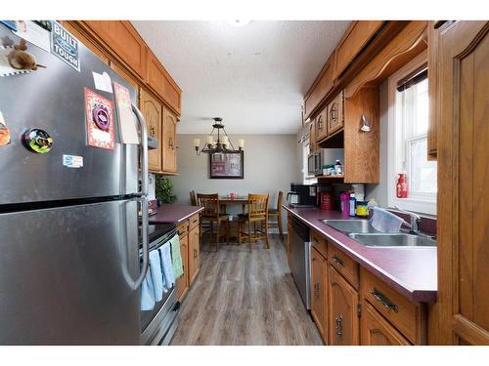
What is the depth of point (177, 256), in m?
1.770
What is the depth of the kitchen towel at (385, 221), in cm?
144.2
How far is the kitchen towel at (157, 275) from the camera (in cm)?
133.9
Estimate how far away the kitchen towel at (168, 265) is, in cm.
150.8
